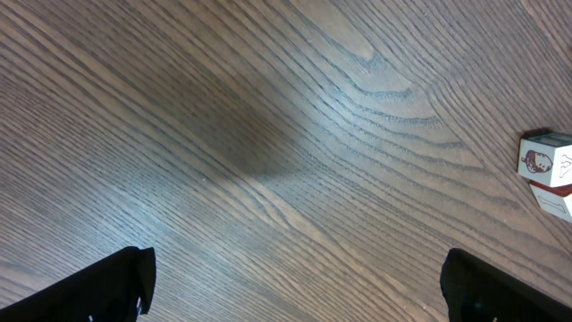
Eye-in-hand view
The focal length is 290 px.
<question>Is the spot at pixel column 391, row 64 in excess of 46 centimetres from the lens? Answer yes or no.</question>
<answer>no</answer>
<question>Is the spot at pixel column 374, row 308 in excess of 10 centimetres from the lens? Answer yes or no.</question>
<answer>yes</answer>
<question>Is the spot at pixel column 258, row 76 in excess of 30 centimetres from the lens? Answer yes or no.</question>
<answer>no</answer>
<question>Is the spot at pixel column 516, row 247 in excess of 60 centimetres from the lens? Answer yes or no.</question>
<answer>no</answer>
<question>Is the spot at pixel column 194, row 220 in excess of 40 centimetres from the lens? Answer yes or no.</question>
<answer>no</answer>
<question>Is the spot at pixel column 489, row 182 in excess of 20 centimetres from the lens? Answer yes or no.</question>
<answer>yes</answer>
